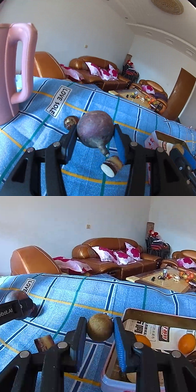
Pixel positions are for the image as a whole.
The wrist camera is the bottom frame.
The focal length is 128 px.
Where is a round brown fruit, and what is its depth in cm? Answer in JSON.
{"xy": [100, 327], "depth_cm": 11.1}
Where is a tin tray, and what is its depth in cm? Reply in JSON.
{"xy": [170, 317], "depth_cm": 21.2}
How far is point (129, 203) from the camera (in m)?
3.060
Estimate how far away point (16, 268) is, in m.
1.182
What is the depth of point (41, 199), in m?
1.706
